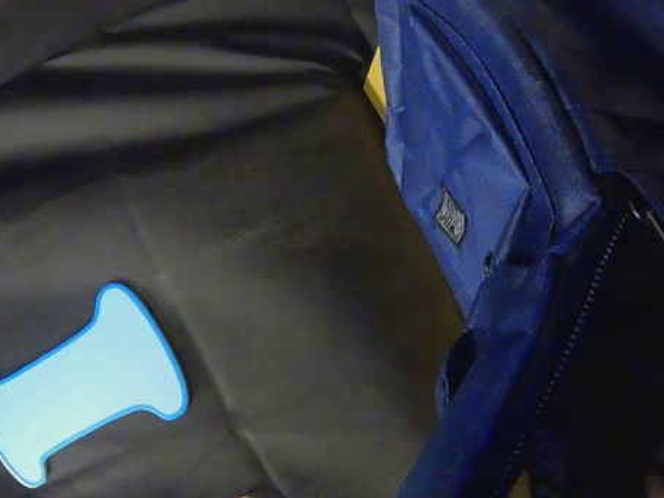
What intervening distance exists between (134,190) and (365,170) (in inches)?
11.09

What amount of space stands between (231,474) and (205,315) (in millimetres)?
204

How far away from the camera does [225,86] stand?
57.9cm

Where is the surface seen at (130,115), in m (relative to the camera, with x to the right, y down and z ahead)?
(-0.272, -0.220, 0.571)

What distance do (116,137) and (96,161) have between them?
1.75 inches

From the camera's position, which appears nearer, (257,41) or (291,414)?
(291,414)

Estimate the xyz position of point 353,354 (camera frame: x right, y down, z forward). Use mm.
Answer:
(23, 130, 490)

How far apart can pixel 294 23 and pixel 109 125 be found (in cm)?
29.2

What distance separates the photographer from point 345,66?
0.596 metres

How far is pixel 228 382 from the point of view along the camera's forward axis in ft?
1.584

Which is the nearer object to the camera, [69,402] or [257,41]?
[69,402]

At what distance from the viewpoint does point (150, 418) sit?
1.543ft

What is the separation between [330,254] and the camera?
51.9 centimetres

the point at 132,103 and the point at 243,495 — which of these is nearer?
the point at 243,495

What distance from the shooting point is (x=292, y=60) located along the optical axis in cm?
59.2

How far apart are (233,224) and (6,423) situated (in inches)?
16.92

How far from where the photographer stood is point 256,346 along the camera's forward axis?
1.618 feet

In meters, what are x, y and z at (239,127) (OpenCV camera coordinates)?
(-0.118, -0.179, 0.564)

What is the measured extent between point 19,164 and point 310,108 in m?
0.421

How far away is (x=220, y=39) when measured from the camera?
0.591 metres

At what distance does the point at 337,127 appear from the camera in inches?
22.24
